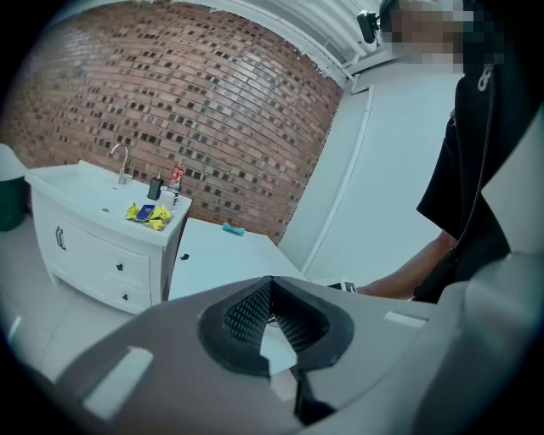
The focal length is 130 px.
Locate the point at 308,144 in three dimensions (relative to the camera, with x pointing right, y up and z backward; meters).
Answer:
(0.326, 0.620, -1.024)

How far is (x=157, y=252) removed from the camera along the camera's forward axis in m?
0.406

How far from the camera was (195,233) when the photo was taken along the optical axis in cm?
59.0

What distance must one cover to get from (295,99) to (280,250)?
1344 mm

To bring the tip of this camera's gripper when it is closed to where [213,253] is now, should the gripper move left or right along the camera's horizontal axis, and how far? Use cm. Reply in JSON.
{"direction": "left", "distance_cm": 26.0}

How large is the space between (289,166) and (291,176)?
0.080 metres

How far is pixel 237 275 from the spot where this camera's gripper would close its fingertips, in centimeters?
41.4

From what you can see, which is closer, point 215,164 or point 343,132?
point 215,164

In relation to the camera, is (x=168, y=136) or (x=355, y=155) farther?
(x=355, y=155)

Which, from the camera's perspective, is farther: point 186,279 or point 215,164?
point 215,164

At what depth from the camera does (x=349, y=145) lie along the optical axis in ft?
2.744

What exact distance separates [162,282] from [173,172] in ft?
2.017

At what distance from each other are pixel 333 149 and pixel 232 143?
82.2 cm

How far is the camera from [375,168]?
2.096 ft

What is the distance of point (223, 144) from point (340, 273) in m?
1.107

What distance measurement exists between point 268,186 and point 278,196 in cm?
12.8

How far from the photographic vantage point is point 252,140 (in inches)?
33.28

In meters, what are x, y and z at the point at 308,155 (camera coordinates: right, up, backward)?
(0.330, 0.529, -1.060)

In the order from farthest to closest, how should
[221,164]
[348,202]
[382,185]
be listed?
[221,164] → [348,202] → [382,185]

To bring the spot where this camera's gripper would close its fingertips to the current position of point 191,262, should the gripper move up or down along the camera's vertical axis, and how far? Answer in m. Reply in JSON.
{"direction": "down", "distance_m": 0.116}

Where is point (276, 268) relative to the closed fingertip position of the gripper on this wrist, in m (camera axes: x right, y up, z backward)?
(0.017, -0.221, -0.525)

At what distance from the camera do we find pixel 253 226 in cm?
107.5

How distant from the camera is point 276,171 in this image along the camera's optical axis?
993mm

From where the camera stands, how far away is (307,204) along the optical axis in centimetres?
107.6

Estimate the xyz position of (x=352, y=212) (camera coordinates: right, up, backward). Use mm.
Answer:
(494, 14, -714)

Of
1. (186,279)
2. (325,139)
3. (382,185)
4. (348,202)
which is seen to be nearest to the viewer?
(186,279)

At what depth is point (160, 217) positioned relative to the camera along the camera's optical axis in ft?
1.470
